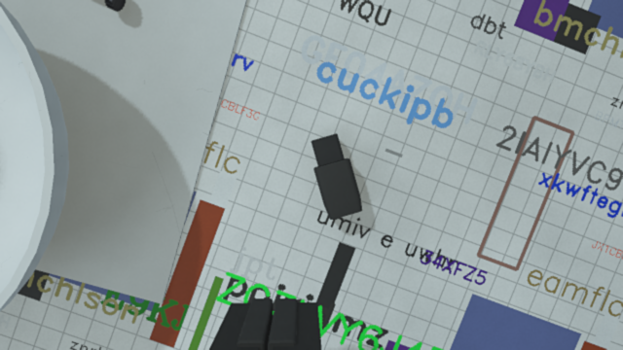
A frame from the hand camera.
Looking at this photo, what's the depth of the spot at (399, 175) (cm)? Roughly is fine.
16 centimeters.

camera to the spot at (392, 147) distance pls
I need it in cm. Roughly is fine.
16 centimeters.

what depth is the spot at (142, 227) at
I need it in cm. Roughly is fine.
16 centimeters.

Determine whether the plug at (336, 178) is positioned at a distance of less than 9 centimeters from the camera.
No.

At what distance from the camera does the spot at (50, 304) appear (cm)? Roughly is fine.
16 centimeters.

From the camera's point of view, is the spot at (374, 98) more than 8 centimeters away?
Yes.

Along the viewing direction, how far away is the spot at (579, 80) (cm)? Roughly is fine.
16 centimeters.

